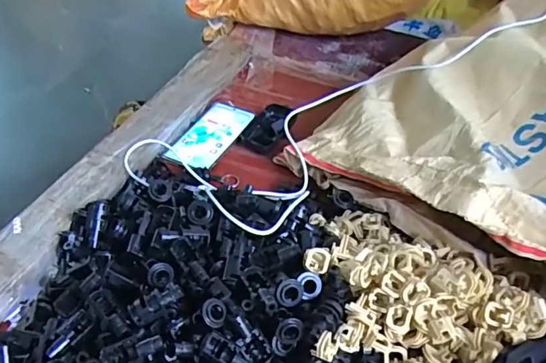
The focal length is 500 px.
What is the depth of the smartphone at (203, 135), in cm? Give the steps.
Opposite edges: (163, 155), (254, 115)
Real size parallel to the image plane ~ 15.1 cm
Size in pixels = sqrt((254 - 163)**2 + (155 - 115)**2) = 99 px
Depth = focal length * real size / size in pixels = 500 * 15.1 / 99 = 76.3 cm
